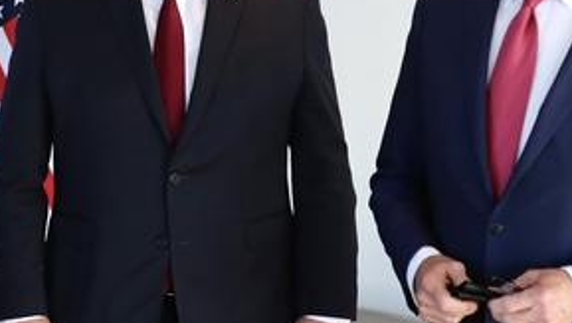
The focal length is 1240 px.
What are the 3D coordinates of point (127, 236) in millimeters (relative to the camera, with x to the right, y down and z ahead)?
(-292, 139, 2283)

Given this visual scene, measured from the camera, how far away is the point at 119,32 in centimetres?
231

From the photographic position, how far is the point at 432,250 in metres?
2.05

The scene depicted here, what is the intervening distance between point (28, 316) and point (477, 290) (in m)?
0.89

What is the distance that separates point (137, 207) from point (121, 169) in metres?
0.08

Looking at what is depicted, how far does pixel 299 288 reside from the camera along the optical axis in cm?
240

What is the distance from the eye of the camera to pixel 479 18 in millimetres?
2081

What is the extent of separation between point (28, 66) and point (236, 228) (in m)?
0.50

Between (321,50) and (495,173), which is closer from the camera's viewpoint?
(495,173)

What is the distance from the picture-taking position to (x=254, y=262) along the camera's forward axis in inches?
92.6

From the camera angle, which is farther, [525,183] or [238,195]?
[238,195]

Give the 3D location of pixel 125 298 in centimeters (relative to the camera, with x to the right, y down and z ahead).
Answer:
(-30, 25, 229)

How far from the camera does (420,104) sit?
218 cm

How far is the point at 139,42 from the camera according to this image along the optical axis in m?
2.29

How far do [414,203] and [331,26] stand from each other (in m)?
2.17

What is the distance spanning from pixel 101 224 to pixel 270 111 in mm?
378

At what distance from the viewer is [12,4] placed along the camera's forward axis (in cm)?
462

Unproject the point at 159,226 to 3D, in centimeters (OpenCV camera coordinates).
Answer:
(-23, 12, 228)

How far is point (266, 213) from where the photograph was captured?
7.75 ft

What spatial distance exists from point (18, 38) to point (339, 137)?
2.13ft

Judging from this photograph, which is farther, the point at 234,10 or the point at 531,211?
the point at 234,10
